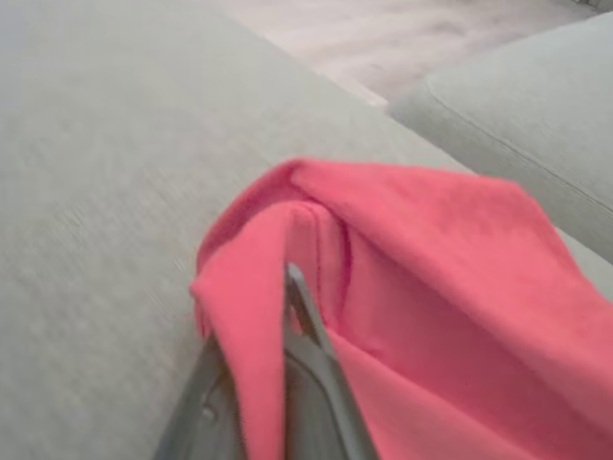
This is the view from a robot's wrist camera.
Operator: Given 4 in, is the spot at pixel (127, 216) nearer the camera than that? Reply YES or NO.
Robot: NO
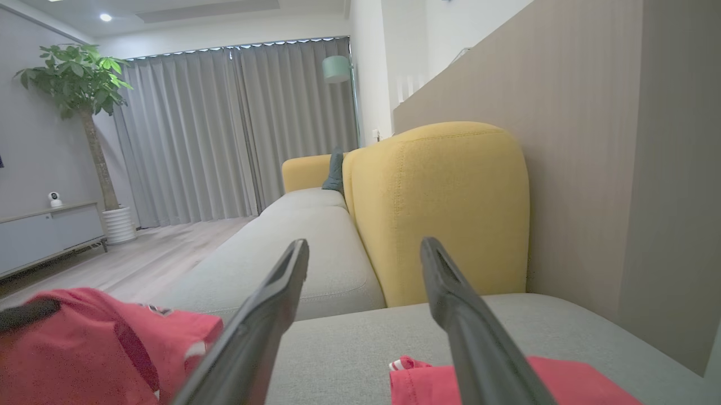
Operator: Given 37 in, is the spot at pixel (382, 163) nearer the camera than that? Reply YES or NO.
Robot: YES
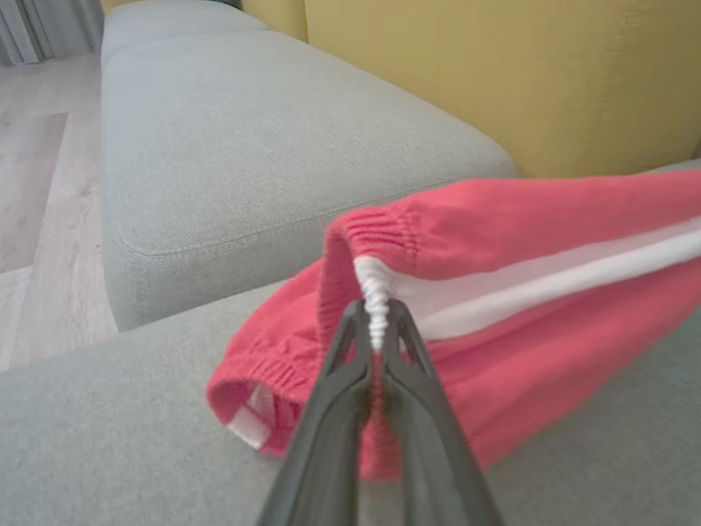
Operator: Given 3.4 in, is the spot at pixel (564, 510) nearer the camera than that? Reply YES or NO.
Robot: NO
